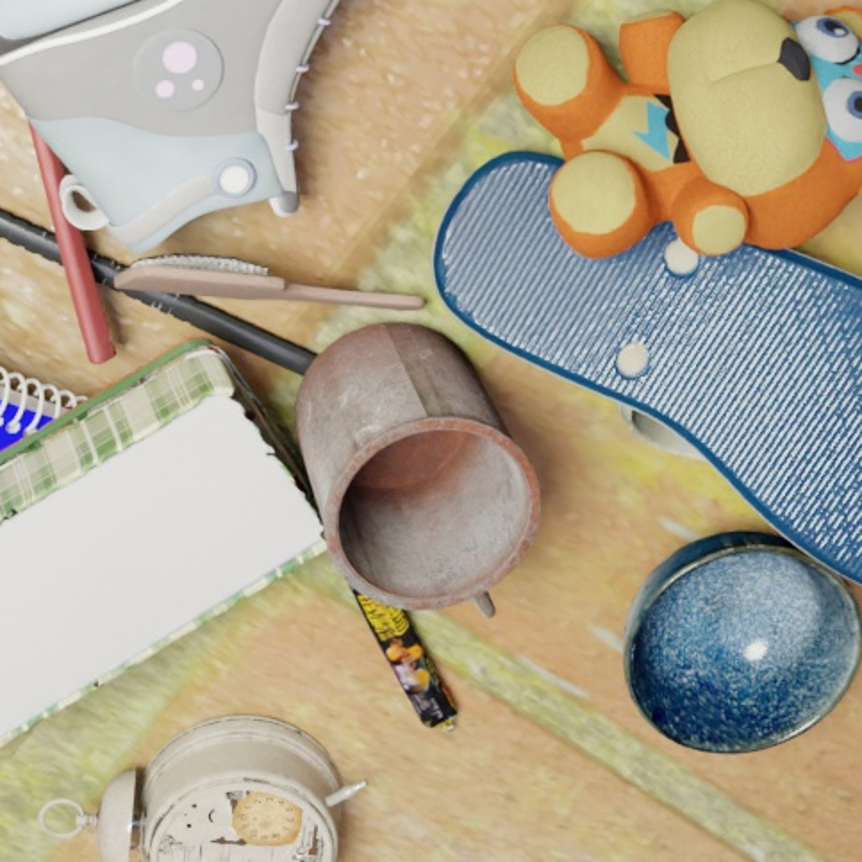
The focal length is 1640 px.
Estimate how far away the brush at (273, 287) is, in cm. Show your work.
Edge pixels: (114, 277), (420, 297)
Physical span across the line of sight ~ 13.1 cm
Span in pixels = sqrt((420 - 114)**2 + (297 - 277)**2) = 307 px
Depth = focal length * physical span / span in pixels = 1640 * 13.1 / 307 = 70.0 cm
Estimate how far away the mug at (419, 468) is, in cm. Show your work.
Edge pixels: (409, 322), (409, 611)
Physical span across the line of sight ~ 12.6 cm
Span in pixels = 611 - 322 = 289 px
Depth = focal length * physical span / span in pixels = 1640 * 12.6 / 289 = 71.5 cm
